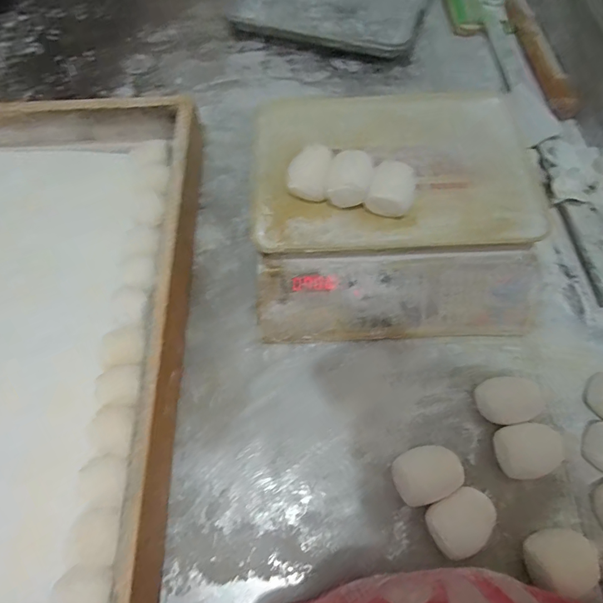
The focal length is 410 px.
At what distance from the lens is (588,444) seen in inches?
17.20

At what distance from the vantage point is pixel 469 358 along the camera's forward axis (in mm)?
488

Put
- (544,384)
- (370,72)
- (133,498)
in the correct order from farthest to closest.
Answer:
(370,72) > (544,384) > (133,498)

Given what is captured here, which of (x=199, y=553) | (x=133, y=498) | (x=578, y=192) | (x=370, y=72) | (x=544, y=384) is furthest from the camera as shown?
(x=370, y=72)

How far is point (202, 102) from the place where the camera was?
0.67 metres

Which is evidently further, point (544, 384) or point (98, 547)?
point (544, 384)

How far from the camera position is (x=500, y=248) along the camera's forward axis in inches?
17.81

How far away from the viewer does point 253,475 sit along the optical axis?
1.460ft

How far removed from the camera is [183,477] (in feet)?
1.46

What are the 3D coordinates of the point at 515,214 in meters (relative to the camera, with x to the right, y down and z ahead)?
(0.243, -0.098, 0.462)

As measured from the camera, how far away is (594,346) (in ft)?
1.63

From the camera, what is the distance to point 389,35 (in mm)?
729

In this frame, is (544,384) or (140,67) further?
(140,67)

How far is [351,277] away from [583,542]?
1.124 feet

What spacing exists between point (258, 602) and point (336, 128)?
0.54m

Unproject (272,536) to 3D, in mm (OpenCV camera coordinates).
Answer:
(-30, 243, 420)

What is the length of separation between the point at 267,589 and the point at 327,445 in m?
0.15

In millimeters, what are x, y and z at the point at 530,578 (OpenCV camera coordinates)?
(226, 273, 400)

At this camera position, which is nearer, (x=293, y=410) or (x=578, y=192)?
(x=293, y=410)

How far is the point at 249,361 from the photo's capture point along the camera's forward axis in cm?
49.8

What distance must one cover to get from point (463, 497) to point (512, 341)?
0.20m

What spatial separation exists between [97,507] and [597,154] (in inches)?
29.86

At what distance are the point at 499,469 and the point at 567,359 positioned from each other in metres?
0.17
